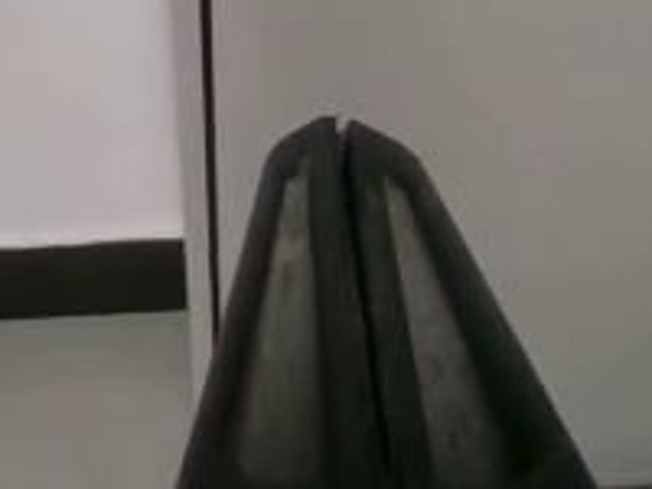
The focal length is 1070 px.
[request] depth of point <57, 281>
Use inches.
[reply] 31 in.
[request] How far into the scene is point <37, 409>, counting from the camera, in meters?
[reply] 0.75 m.
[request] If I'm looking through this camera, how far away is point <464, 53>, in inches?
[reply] 14 in.
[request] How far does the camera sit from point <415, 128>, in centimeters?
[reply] 38 cm.
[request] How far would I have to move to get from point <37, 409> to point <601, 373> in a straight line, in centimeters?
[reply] 42 cm.
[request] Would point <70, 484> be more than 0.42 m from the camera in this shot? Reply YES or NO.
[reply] YES.
